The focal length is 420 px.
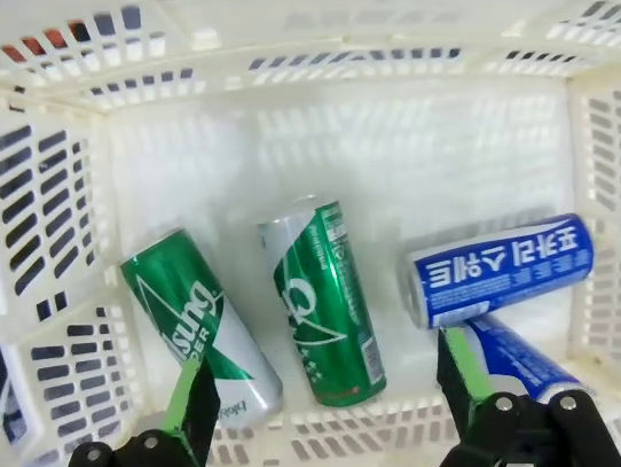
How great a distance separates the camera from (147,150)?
0.874 ft

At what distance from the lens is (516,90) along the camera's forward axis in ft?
0.93

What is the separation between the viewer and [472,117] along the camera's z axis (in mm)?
285

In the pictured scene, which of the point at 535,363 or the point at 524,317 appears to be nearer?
the point at 535,363

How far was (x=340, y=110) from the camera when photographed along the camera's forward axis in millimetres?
276

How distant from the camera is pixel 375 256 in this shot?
0.29 meters

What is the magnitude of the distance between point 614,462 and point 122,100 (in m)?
0.29

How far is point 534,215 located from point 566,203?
0.115 feet

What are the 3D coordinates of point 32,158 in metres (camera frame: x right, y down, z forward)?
(-0.144, -0.039, 0.180)

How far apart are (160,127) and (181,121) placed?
0.01 metres

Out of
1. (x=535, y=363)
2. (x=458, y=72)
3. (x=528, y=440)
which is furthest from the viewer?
(x=458, y=72)

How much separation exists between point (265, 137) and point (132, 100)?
0.304 feet

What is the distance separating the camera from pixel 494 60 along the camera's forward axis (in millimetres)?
232

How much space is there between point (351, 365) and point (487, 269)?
0.350ft

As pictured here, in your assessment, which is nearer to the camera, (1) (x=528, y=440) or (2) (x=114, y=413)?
(1) (x=528, y=440)

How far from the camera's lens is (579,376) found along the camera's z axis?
0.903ft

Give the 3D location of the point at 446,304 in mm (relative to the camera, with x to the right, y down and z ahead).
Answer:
(85, 44, 247)

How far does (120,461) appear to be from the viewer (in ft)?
0.30

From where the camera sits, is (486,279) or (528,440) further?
(486,279)

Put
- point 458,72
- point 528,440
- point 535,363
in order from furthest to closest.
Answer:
point 458,72, point 535,363, point 528,440

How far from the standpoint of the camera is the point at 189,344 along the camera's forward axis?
9.55 inches

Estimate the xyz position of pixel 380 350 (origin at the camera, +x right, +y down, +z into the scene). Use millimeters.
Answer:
(53, 87, 298)

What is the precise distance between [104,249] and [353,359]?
17.8cm
